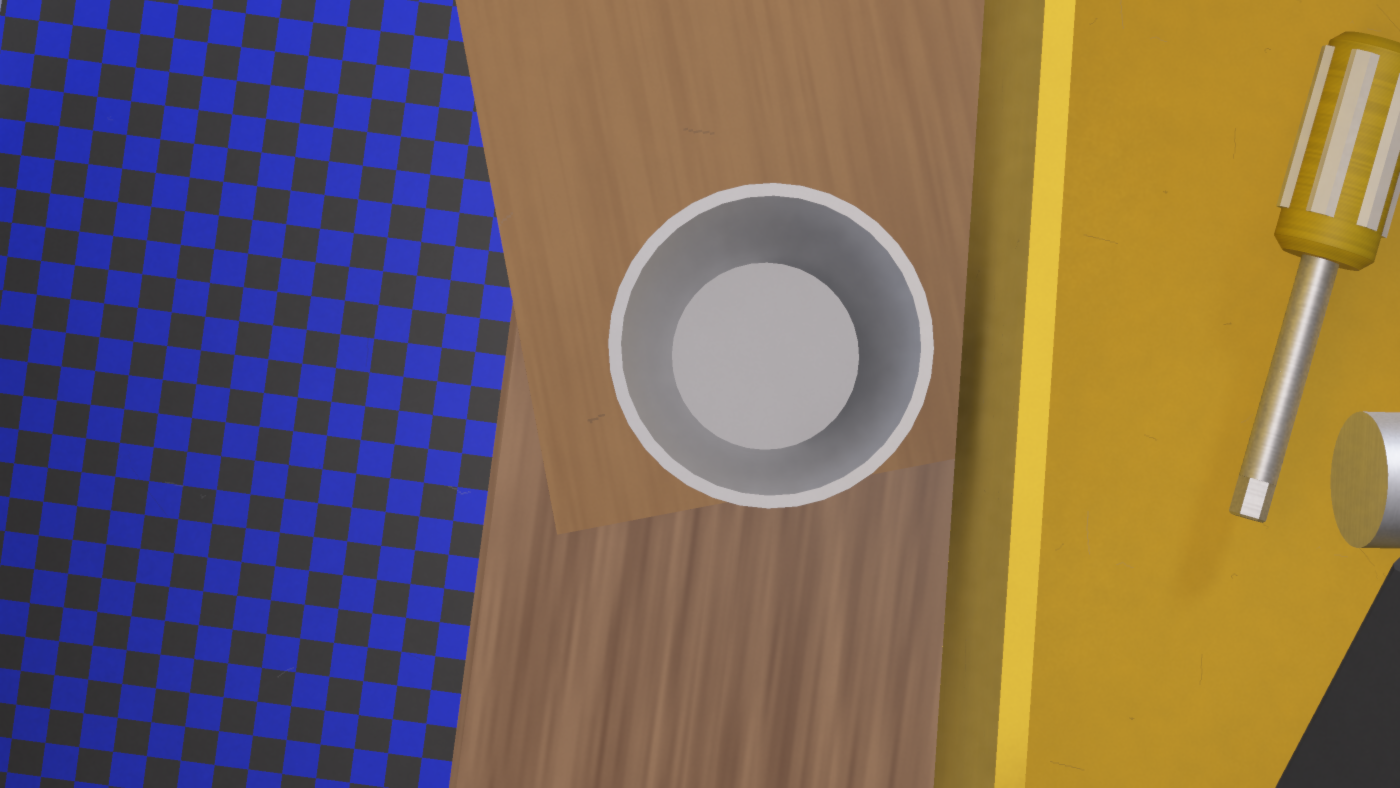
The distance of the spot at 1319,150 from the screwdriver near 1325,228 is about 0.8 inches.
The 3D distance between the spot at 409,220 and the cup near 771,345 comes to 31.4 inches.
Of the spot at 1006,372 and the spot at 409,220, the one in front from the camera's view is the spot at 1006,372.
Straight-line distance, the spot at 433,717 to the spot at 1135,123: 32.8 inches.
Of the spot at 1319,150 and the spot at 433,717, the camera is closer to the spot at 1319,150.
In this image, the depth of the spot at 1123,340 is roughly 45.1 inches.
